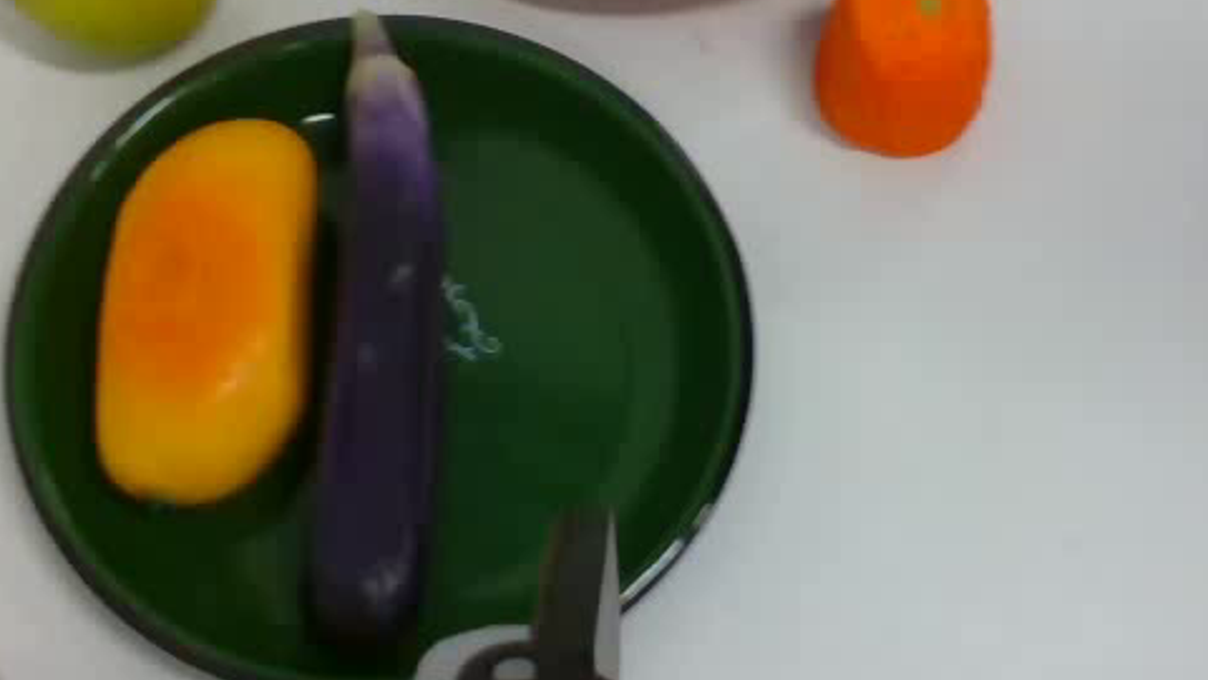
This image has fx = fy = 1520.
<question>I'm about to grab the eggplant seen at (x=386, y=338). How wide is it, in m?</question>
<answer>0.03 meters</answer>
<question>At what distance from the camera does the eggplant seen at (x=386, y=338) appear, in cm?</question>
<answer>45 centimeters</answer>
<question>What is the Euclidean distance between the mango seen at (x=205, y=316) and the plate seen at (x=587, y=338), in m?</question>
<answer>0.12 meters</answer>
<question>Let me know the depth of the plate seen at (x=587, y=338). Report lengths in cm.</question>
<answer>49 centimeters</answer>
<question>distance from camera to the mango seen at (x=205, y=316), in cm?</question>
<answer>44 centimeters</answer>
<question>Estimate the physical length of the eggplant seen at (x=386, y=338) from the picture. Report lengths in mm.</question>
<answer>182 millimeters</answer>
